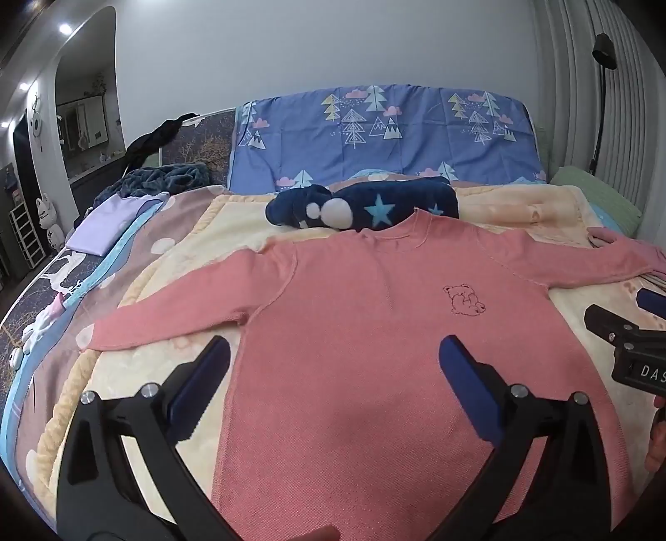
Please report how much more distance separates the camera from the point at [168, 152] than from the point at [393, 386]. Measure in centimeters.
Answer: Roughly 85.7 cm farther from the camera.
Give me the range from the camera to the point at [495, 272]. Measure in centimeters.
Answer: It's 31.2 cm away.
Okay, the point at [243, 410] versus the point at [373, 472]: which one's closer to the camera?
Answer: The point at [373, 472], I think.
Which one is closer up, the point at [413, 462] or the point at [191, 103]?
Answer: Pretty sure it's the point at [413, 462].
